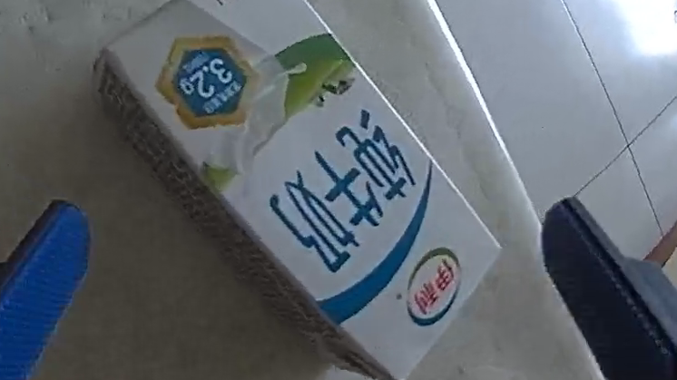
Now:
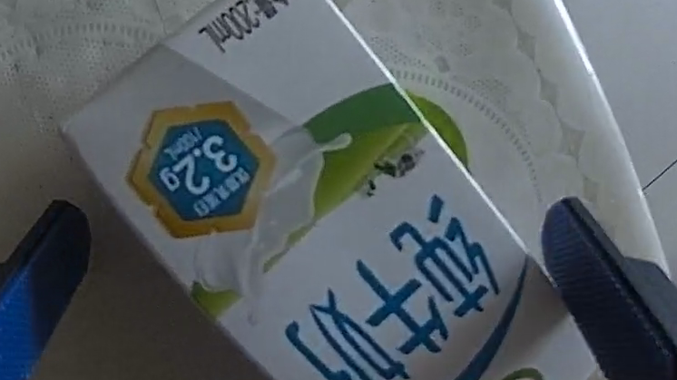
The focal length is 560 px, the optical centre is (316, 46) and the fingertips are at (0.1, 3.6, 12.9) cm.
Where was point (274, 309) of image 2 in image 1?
[261, 184]
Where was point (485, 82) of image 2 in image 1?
[387, 69]
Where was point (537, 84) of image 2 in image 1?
[426, 74]
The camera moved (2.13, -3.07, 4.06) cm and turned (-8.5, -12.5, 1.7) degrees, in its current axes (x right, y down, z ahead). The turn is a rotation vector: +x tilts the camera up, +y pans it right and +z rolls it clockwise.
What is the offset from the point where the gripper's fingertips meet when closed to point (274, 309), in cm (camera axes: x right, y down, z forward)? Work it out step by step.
Same point in image 1: (261, 184)
Lens distortion: too large to triangulate
Depth ≈ 8.3 cm
Right of the camera ≈ -0.7 cm
Down from the camera ≈ 4.3 cm
From the fingertips = (right, down, depth) − fingertips = (-0.7, 4.3, 8.3) − (0.1, 3.6, 12.9) = (-0.8, 0.7, -4.6) cm
Would the fingertips close on that exact spot? maybe
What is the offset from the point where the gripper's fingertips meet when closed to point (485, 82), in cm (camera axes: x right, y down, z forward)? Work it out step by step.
Same point in image 1: (387, 69)
Lens distortion: small
Without the rotation = (387, 69) rotated by (8.5, 12.5, -1.7) degrees = (517, -20)
Shift in y = -20 − 82 = -102 px
Pixels from centre = -20 − 46 = -66 px
Depth = (focal length × move down − pixels from centre × move ahead) / shift = (560 × (-3.07) − (-66) × 4.06) / (-102) = (-1719.2 − (-267.96)) / (-102) = -1451.24 / (-102) = 14.2 cm
Right of the camera = (x − centre x) × depth / focal length = (485 − 316) × 14.2 / 560 = 4.3 cm
Down from the camera = (y − centre y) × depth / focal length = (82 − 46) × 14.2 / 560 = 0.9 cm
From the fingertips = (right, down, depth) − fingertips = (4.3, 0.9, 14.2) − (0.1, 3.6, 12.9) = (4.2, -2.7, 1.3) cm
Would the fingertips close on that exact spot? no
